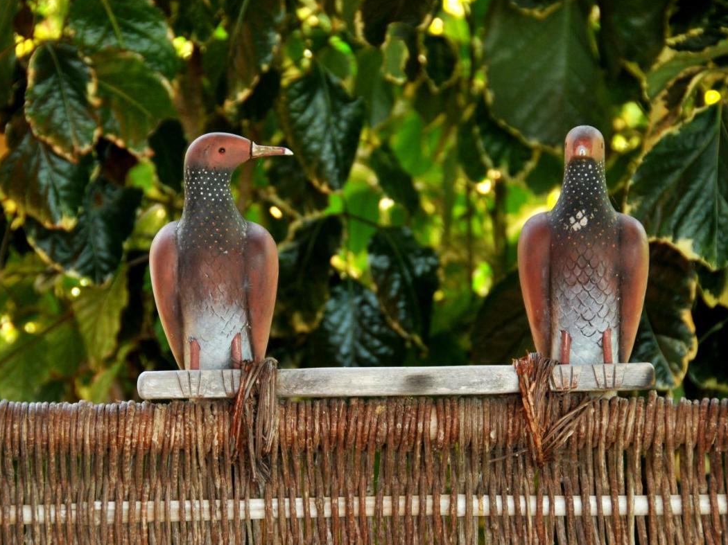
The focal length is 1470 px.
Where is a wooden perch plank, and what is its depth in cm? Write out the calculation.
Position in the image: (392, 381)
Edges: (137, 384), (652, 377)
Apparent size = √((652 − 137)² + (384 − 377)²) = 515 px
Physical size ≈ 48.2 cm
Depth = focal length × physical size ÷ apparent size = 1470 × 48.2 ÷ 515 = 137.6 cm
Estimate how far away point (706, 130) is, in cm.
184.2
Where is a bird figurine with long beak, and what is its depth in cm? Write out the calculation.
Position in the image: (584, 266)
Edges: (582, 126), (584, 363)
Apparent size = √((584 − 582)² + (363 − 126)²) = 237 px
Physical size ≈ 23.3 cm
Depth = focal length × physical size ÷ apparent size = 1470 × 23.3 ÷ 237 = 144.5 cm
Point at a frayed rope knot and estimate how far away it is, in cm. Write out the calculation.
Position in the image: (255, 417)
Edges: (253, 479), (258, 361)
Apparent size = √((258 − 253)² + (479 − 361)²) = 118 px
Physical size ≈ 11.0 cm
Depth = focal length × physical size ÷ apparent size = 1470 × 11.0 ÷ 118 = 137.0 cm
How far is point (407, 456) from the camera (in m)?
1.427
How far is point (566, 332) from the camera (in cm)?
143.7
